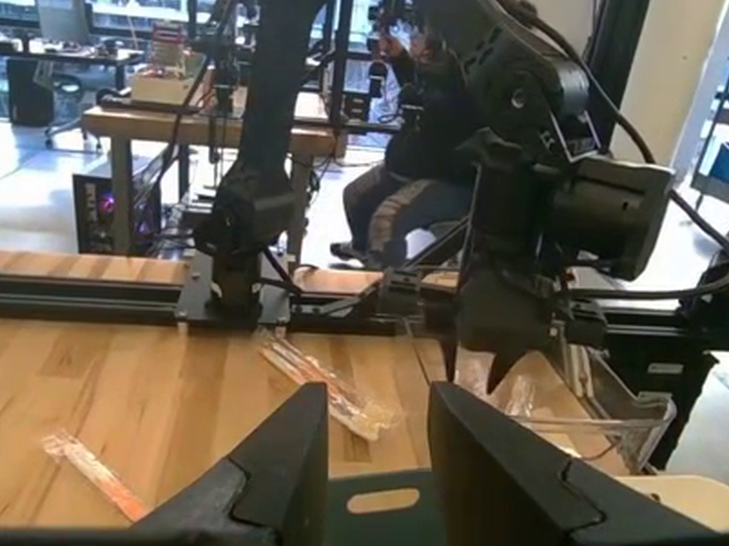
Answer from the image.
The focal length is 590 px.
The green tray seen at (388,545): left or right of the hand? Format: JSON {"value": "right"}
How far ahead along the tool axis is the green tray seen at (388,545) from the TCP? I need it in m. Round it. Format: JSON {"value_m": 0.20}
